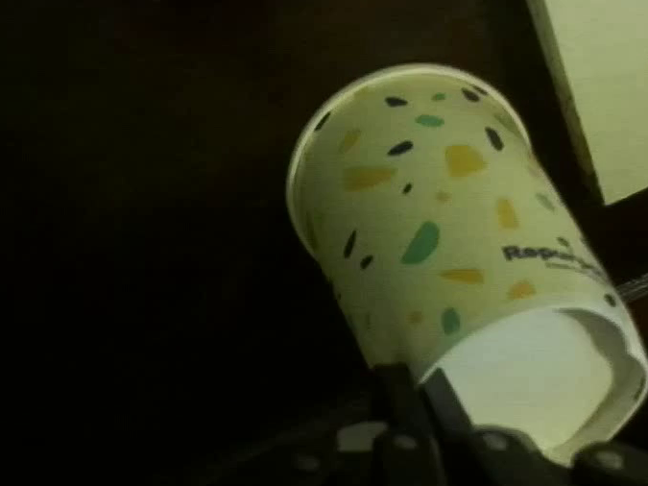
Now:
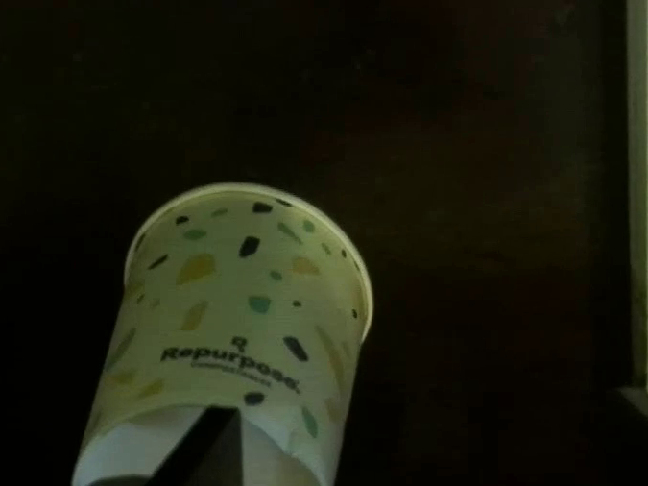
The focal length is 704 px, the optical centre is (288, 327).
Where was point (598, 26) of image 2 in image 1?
out of view
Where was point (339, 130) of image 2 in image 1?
[212, 39]
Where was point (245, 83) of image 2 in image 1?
[96, 25]
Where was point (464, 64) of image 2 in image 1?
out of view
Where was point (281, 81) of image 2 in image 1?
[133, 9]
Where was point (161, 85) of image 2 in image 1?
[11, 59]
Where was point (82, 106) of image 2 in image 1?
out of view
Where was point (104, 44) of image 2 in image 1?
out of view
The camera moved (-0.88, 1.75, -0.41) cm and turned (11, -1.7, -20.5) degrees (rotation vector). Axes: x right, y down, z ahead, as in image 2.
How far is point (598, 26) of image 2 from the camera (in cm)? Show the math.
Match in image 1: out of view, so can't triangulate
Depth by eye ≈ 20.9 cm
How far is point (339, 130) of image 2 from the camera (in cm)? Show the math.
Match in image 1: (212, 39)
Lens distortion: small
Corrected for the turn = (212, 39) rotated by (-11, 1.7, 20.5) degrees = (313, 180)
Disparity in y = 180 − 130 = 50 px
Pixels from centre = 180 − 327 = -147 px
Depth = (focal length × move down − pixels from centre × move ahead) / disparity = (704 × 1.75 − (-147) × (-0.41)) / 50 = (1232 − 60.27) / 50 = 1171.73 / 50 = 23.4 cm
